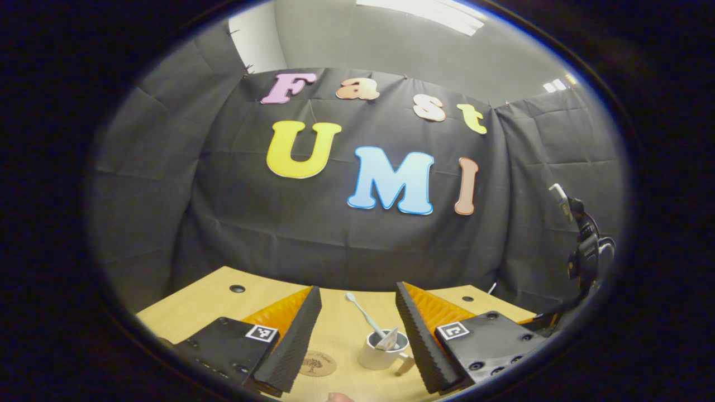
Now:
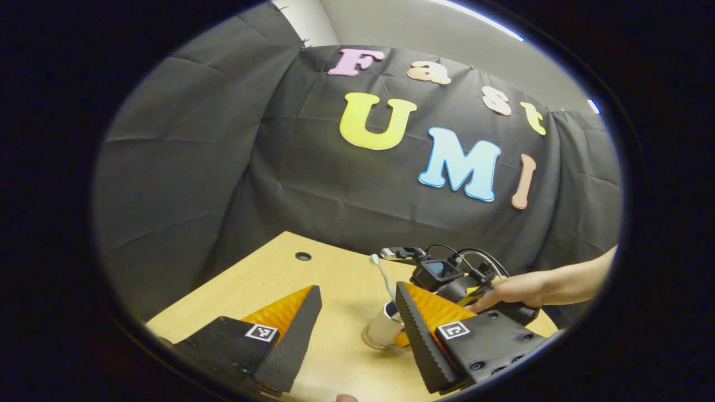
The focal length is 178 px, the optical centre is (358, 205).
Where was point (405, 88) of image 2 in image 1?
[332, 110]
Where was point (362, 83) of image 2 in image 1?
[291, 110]
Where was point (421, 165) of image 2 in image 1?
[349, 188]
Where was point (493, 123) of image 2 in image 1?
[425, 132]
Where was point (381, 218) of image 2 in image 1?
[314, 246]
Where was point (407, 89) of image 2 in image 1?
[334, 110]
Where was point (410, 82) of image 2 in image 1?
[337, 103]
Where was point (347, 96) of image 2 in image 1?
[275, 125]
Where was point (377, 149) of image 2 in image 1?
[302, 178]
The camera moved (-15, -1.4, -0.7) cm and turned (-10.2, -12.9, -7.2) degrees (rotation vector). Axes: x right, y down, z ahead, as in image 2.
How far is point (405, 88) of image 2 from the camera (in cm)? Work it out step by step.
Same point in image 1: (332, 110)
Lens distortion: too large to triangulate
Depth ≈ 79.4 cm
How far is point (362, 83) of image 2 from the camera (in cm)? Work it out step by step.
Same point in image 1: (291, 110)
Lens distortion: too large to triangulate
Depth ≈ 81.4 cm
